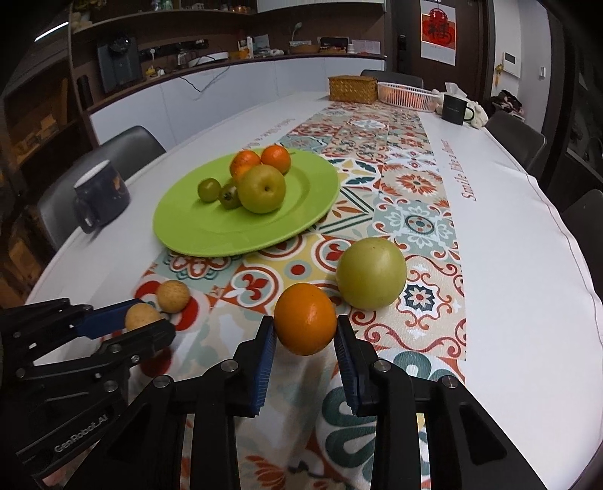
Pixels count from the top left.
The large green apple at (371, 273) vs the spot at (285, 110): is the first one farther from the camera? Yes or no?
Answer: no
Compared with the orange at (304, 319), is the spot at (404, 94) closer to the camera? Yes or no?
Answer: no
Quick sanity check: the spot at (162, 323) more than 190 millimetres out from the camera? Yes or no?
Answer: no
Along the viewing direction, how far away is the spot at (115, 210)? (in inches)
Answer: The spot at (115, 210) sits about 10.7 inches away.
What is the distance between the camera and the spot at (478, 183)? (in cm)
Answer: About 28.5 centimetres from the camera.
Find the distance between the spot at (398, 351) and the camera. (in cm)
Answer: Estimated at 13.7 centimetres.
